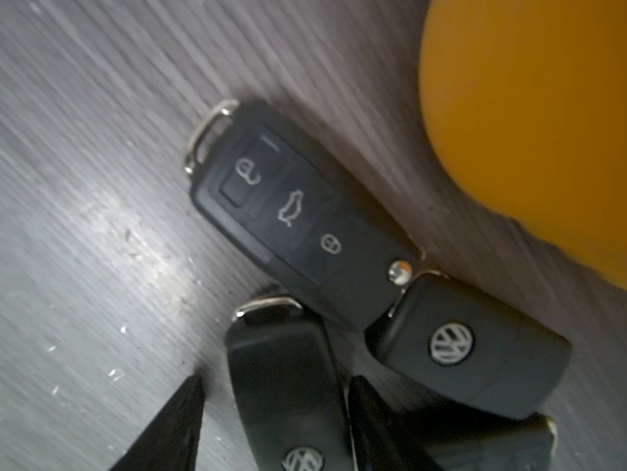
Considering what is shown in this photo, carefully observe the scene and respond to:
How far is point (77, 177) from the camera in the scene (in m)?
0.07

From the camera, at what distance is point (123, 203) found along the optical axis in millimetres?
75

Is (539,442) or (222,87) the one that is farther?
(539,442)

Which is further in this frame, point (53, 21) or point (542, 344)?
point (542, 344)

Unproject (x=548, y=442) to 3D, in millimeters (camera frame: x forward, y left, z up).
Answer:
(95, -76, -63)

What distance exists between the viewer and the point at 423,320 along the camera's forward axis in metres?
0.08

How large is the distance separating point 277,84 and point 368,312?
65 millimetres

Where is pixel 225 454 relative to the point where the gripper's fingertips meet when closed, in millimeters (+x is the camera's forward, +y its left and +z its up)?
(5, 24, -29)

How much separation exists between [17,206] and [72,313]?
1.39 inches

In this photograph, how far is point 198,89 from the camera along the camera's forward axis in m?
0.07

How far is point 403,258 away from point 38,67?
0.365 feet

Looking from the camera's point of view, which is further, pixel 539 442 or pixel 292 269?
pixel 539 442

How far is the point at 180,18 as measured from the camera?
2.66 inches

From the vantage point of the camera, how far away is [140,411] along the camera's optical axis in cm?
9.1

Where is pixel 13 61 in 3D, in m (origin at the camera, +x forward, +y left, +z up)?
(0.063, 0.082, 0.045)

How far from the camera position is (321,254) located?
0.228ft

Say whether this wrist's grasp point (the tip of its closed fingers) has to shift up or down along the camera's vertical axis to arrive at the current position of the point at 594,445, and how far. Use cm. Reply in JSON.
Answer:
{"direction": "down", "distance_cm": 2.8}

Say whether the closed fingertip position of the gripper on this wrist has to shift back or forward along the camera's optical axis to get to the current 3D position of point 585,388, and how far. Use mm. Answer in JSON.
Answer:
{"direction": "forward", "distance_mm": 19}

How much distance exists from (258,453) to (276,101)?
99 mm

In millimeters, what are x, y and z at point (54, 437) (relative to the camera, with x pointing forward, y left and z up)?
(89, 98, -71)

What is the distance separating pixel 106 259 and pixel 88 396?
51mm

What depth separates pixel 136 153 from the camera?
2.87 inches

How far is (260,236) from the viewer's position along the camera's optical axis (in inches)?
2.65

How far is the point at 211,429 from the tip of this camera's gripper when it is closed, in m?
0.03
